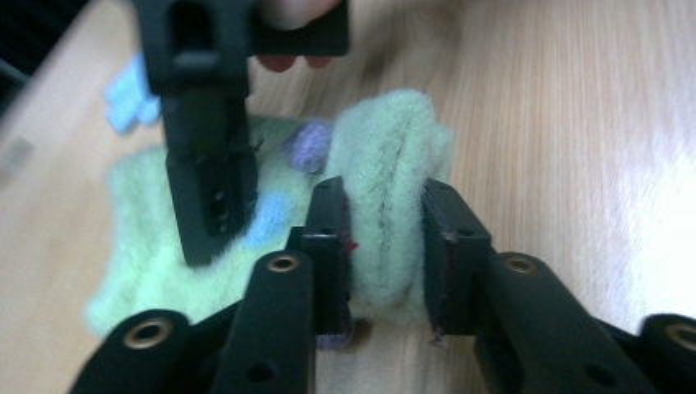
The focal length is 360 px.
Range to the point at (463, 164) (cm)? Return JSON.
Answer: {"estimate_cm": 12.1}
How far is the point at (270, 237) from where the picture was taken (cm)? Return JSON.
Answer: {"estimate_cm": 9.9}
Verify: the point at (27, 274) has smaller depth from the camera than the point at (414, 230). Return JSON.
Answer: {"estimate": false}
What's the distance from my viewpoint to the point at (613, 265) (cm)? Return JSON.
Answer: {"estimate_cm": 9.0}
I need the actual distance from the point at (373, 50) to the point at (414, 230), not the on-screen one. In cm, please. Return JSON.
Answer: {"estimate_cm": 11.4}
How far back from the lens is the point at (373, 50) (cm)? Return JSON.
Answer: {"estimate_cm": 16.8}
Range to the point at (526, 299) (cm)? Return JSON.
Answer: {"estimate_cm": 6.0}
